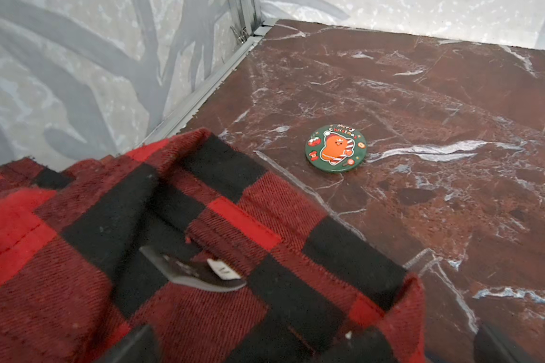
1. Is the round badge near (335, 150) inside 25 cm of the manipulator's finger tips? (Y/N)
Y
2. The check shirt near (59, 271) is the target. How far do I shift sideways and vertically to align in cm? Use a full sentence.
Pointing the fingers straight at the check shirt near (59, 271) calls for a shift of 8.9 cm left and 0.5 cm up.
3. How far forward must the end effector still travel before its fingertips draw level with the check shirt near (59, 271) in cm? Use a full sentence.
Moving straight along its axis, the tool tip reaches the level of the check shirt near (59, 271) after 2.4 cm.
